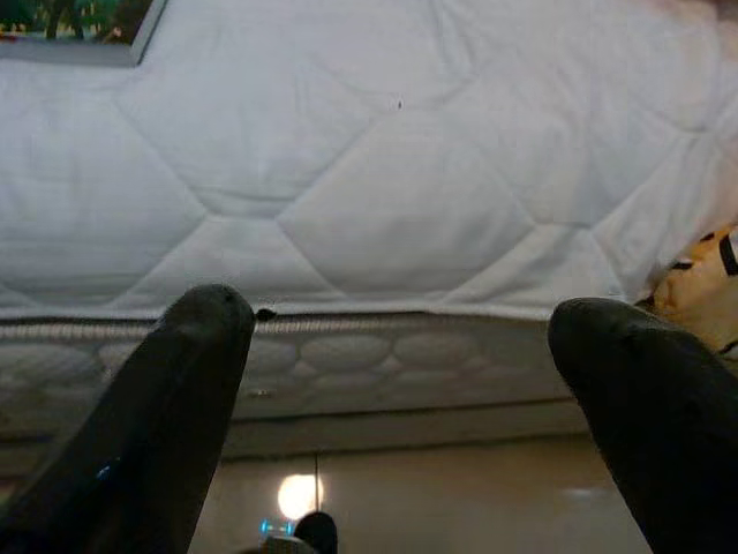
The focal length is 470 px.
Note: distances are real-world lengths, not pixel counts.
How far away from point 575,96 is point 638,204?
81 mm

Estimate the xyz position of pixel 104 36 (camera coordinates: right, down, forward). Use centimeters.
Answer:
(-15.7, -14.1, 27.6)

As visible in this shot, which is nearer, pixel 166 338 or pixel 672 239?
pixel 166 338

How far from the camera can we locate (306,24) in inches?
12.20

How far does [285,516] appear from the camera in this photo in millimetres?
705

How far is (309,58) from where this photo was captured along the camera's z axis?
0.296 metres

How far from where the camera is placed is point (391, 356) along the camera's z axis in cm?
37.0

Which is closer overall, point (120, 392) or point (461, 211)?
point (120, 392)

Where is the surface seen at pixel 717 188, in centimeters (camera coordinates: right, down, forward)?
(22.7, -5.6, 30.2)

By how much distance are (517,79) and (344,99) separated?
114mm

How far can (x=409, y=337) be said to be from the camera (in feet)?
1.139

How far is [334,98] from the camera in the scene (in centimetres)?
28.6

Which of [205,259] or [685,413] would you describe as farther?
[205,259]

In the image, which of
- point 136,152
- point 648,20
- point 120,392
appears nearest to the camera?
point 120,392

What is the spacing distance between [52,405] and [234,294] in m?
0.387

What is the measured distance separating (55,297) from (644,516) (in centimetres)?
30.7

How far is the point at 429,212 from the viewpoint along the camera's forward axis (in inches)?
11.08

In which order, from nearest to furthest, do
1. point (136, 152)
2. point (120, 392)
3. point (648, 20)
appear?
point (120, 392), point (136, 152), point (648, 20)

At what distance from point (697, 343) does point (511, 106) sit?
0.254 meters

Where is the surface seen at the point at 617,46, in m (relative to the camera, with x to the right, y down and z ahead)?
(0.170, -0.156, 0.318)

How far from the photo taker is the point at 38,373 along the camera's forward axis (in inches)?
13.21

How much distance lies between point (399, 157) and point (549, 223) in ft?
0.338

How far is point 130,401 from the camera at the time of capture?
60 millimetres
